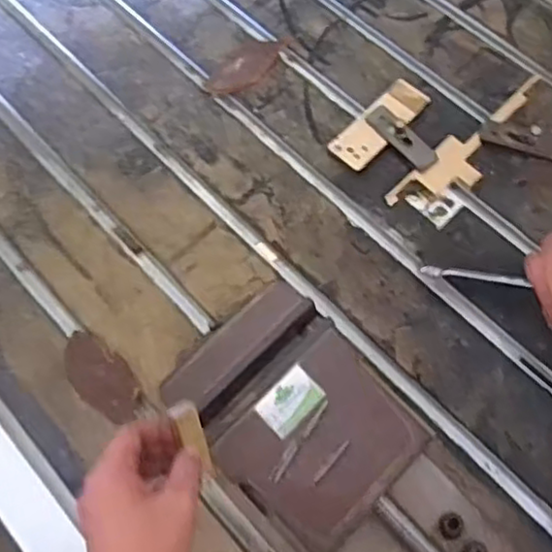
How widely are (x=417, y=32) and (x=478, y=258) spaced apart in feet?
1.052

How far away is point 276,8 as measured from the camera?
0.889m

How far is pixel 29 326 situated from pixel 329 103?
41.3 centimetres

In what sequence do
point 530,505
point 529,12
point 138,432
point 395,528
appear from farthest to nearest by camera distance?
point 529,12 → point 530,505 → point 395,528 → point 138,432

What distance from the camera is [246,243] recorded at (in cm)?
77.3

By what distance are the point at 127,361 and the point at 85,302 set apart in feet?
0.287

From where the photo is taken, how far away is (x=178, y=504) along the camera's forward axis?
465 millimetres

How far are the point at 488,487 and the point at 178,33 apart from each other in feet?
2.158

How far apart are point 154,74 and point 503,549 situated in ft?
2.166

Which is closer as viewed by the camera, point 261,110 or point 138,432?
point 138,432

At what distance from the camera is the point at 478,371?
0.690 metres

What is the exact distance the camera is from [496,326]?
0.705 metres

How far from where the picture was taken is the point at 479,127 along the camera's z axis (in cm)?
76.9

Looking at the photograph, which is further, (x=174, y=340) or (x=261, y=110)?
(x=261, y=110)

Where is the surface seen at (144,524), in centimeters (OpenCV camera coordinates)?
(-7.6, 14.6, 45.3)

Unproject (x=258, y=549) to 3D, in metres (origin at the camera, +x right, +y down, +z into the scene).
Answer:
(-0.012, 0.242, 0.668)

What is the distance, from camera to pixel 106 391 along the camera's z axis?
2.398ft

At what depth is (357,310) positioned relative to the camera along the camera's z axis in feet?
2.387

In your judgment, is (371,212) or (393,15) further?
(393,15)

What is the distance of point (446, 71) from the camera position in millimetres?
813

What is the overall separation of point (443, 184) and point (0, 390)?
50.7cm

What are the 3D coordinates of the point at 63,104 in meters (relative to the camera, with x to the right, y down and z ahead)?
(-0.261, -0.215, 0.876)

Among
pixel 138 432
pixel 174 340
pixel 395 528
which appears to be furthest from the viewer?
pixel 174 340
